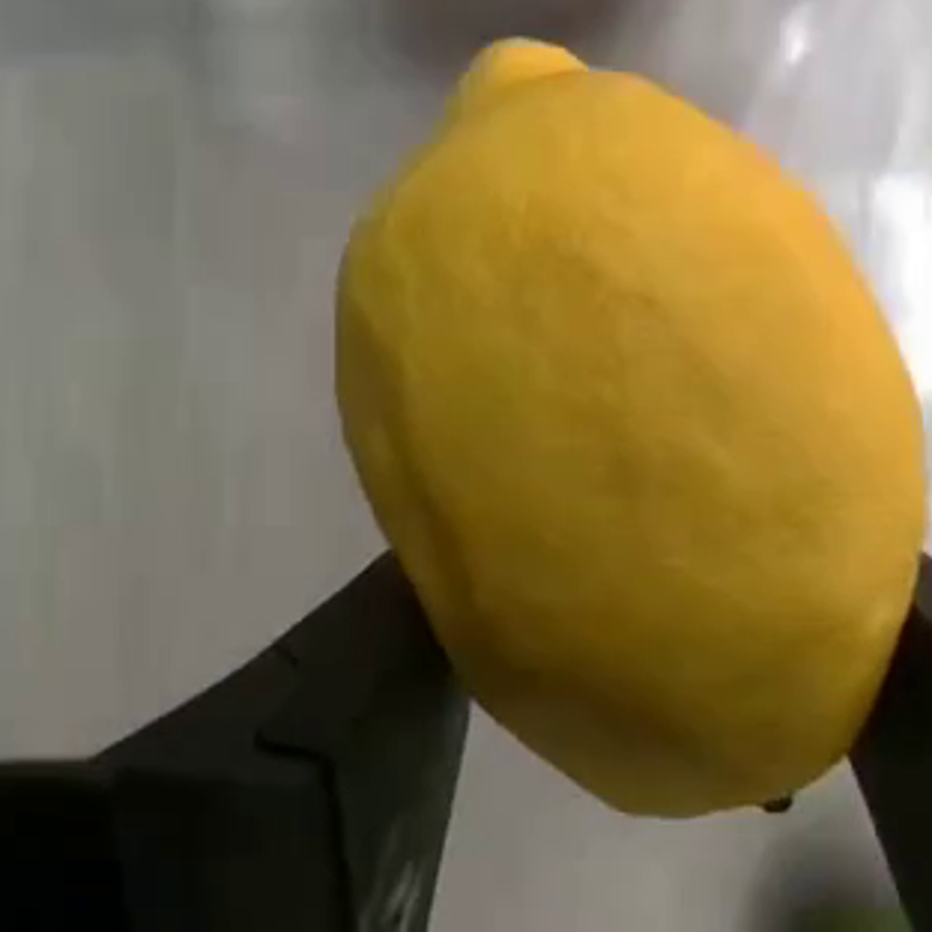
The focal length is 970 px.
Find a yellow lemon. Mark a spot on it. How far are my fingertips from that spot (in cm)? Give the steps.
Where the fingertips would meet: at (638, 563), depth: about 10.9 cm
Yellow lemon: at (631, 425), depth: about 7.5 cm
Forward = object depth - fingertip depth = 7.5 - 10.9 = -3.4 cm
Right of the fingertips: about -0.4 cm
Down from the fingertips: about -1.6 cm
Distance = sqrt(forward^2 + right^2 + down^2) = sqrt((-3.4)^2 + (-0.4)^2 + (-1.6)^2) = 3.8 cm
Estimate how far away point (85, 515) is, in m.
0.241
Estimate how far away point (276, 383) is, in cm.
23.7
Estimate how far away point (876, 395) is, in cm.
7.8
